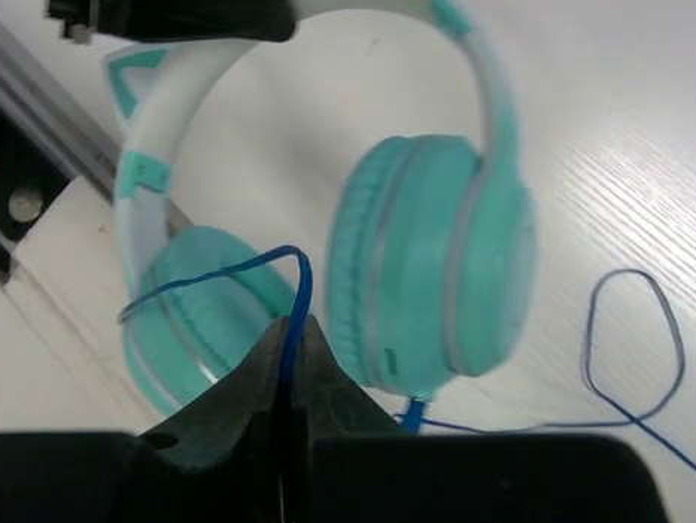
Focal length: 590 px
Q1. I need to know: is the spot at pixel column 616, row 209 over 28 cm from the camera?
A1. Yep

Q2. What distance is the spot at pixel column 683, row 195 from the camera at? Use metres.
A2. Approximately 0.384 m

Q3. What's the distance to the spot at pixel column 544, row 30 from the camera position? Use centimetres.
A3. Approximately 40.5 cm

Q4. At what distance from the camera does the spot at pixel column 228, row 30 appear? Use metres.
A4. Approximately 0.245 m

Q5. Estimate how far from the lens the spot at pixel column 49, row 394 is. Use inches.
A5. Approximately 18.0 in

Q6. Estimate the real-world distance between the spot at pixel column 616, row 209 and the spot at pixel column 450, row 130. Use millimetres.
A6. Approximately 120 mm

